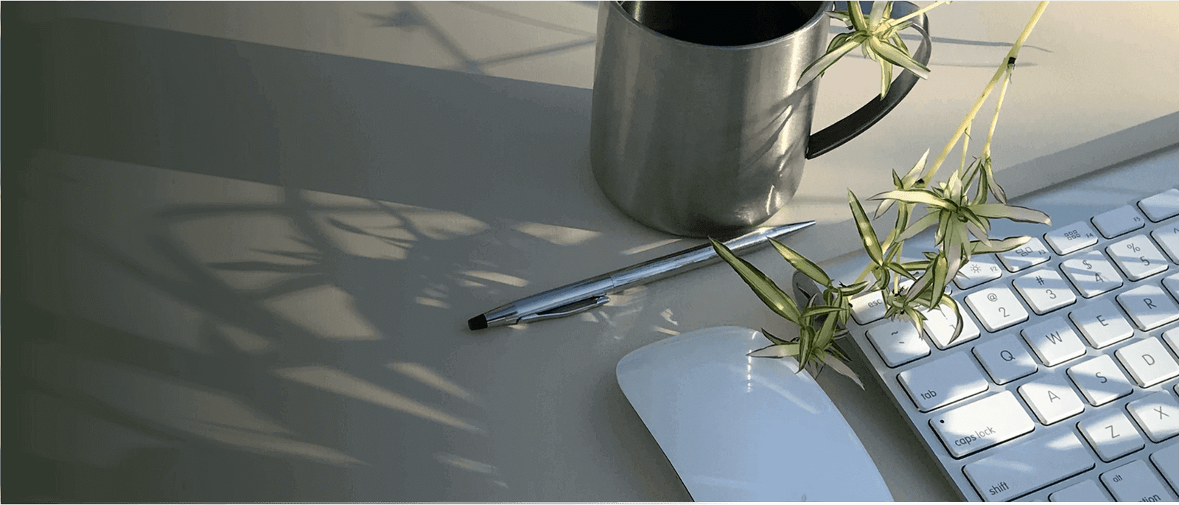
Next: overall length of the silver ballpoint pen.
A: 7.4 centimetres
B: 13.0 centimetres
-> B
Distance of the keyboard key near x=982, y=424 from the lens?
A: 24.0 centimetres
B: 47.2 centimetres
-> B
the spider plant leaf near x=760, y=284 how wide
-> 0.7 centimetres
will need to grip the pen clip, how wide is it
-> 0.4 centimetres
